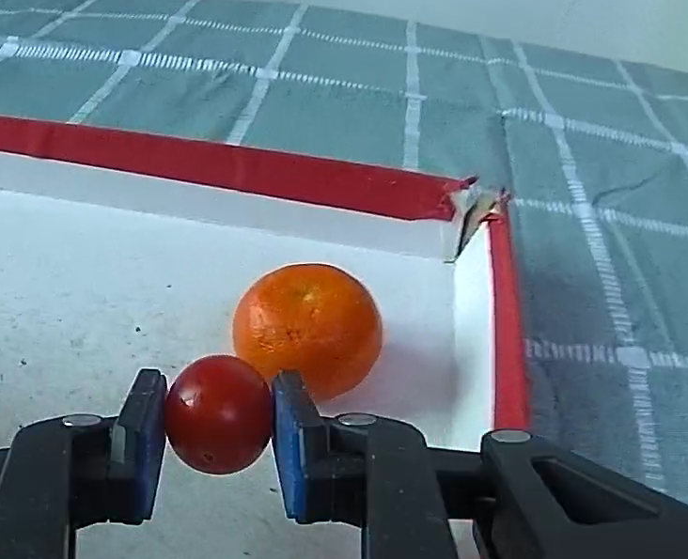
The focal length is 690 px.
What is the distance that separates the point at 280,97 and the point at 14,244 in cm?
19.5

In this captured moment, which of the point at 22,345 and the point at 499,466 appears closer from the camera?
the point at 499,466

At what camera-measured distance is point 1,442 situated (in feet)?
0.603

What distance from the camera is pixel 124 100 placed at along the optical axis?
375mm

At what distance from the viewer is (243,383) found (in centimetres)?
12.5

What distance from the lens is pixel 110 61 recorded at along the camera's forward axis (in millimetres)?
416

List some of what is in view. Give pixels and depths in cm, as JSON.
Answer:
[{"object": "shallow tray", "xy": [505, 307], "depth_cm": 22.0}]

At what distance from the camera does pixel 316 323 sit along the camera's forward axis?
0.655 feet

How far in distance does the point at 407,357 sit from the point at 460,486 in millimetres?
146

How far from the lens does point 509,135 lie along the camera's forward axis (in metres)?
0.391

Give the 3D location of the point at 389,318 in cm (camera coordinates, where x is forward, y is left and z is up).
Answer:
(25.1, -1.6, -1.4)

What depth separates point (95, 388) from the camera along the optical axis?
207 millimetres

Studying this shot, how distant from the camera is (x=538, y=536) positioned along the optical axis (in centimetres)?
7.0

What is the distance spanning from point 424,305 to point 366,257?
3.3 centimetres

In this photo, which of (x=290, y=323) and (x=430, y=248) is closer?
(x=290, y=323)

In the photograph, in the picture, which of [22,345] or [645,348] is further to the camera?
[645,348]

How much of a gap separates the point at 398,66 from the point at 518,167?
0.145 metres

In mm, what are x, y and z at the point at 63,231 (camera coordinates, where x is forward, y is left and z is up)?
(265, 112, 18)
